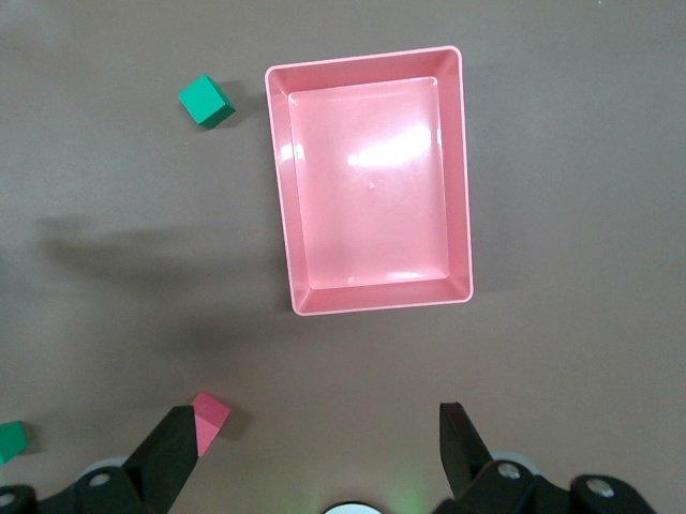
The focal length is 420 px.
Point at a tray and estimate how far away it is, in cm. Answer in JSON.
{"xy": [370, 152], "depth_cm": 61.1}
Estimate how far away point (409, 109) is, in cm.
59.5
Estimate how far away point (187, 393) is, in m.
0.702
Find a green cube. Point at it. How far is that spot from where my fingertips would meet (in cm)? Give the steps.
Where the fingertips would meet: pixel (318, 409), depth ≈ 16.4 cm
Green cube: pixel (204, 99), depth ≈ 56.3 cm
Forward = object depth − fingertip depth = 56.3 − 16.4 = 39.9 cm
Right of the fingertips ≈ -18.2 cm
Down from the fingertips ≈ -27.8 cm
Total distance = √(forward² + right² + down²) = √(39.9² + (-18.2)² + (-27.8)²) = 51.9 cm
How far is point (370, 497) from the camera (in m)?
0.725
